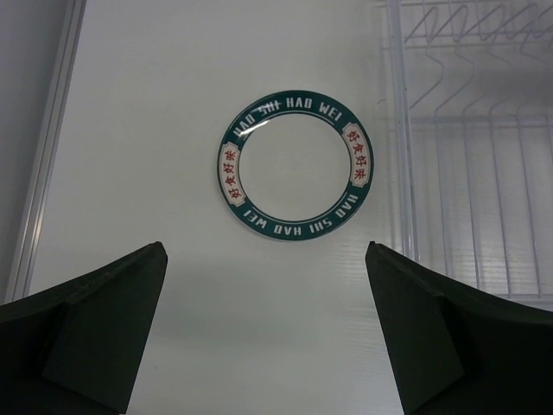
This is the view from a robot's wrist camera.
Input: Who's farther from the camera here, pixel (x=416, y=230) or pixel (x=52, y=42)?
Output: pixel (x=52, y=42)
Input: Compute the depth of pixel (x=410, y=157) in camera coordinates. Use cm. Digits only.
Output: 39.6
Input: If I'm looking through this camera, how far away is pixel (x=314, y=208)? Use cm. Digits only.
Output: 39.2
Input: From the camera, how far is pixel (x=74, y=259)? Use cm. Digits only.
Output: 40.6
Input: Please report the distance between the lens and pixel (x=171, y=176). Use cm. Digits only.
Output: 41.5
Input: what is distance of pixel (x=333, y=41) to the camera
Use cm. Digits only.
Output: 43.2
